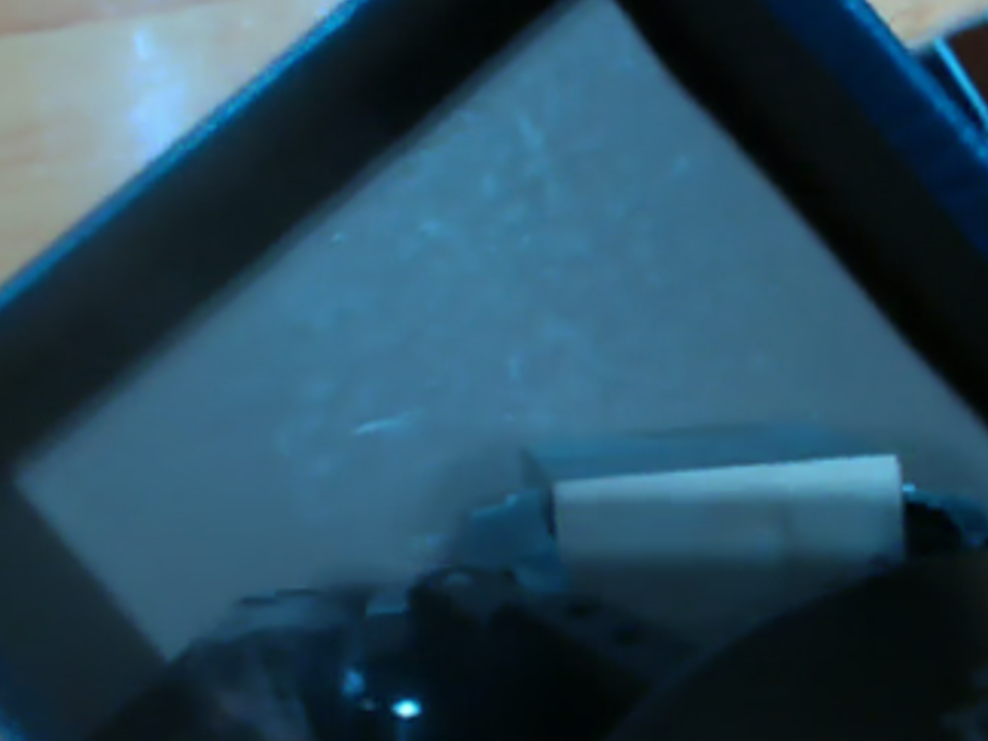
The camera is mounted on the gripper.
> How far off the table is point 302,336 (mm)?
0
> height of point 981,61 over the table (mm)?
47
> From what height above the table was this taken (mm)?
250
